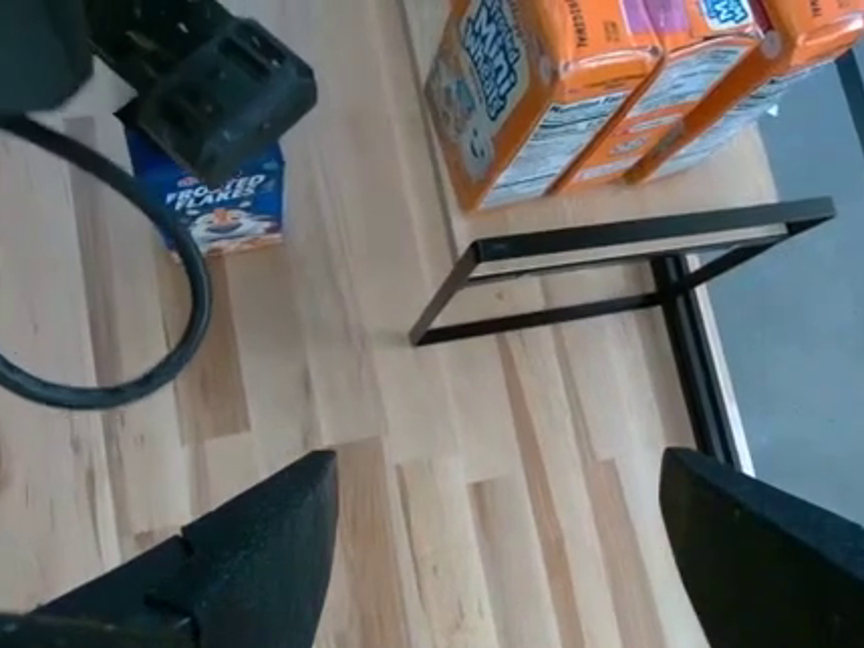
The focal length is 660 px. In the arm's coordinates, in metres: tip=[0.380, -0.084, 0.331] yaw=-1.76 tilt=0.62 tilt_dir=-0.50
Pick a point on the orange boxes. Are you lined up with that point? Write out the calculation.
Orange boxes: pixel (595, 83)
Going straight down, the gripper lands at: (352, 505)
Error right in the image ≈ 0.060 m
Error up in the image ≈ 0.140 m
Image right, in the arm's axes = (cos(yaw), sin(yaw)) = (cos(-1.76), sin(-1.76)) = (-0.188, -0.982)
Image up, in the arm's axes = (-sin(yaw), cos(yaw)) = (0.982, -0.188)
Move = error right × image right + error up × image up = 0.060 × (-0.188, -0.982) + 0.140 × (0.982, -0.188) = (0.126, -0.085) m
Goal = tip + move = (0.380, -0.084) + (0.126, -0.085) = (0.506, -0.169) m
Length of the move = √(0.126² + (-0.085)²) = 0.152 m
Lined up (within 0.02 m)? 0.152 ≥ 0.02, so no
